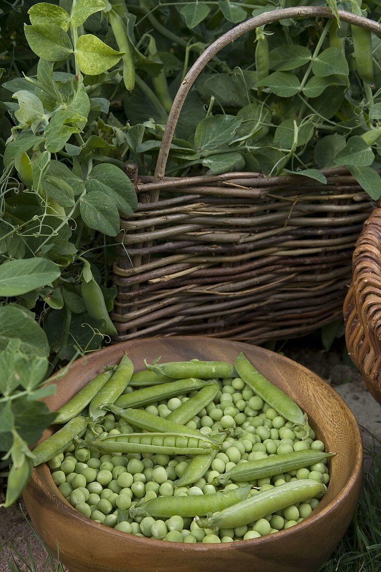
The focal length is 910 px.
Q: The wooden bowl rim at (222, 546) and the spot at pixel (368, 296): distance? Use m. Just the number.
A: 0.228
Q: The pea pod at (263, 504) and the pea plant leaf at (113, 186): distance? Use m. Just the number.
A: 0.271
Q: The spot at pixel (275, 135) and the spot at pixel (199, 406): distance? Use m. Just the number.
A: 0.260
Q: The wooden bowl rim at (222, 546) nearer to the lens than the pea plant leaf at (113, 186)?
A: yes
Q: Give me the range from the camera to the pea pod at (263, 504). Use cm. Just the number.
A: 66.0
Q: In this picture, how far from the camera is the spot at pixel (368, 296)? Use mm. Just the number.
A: 710
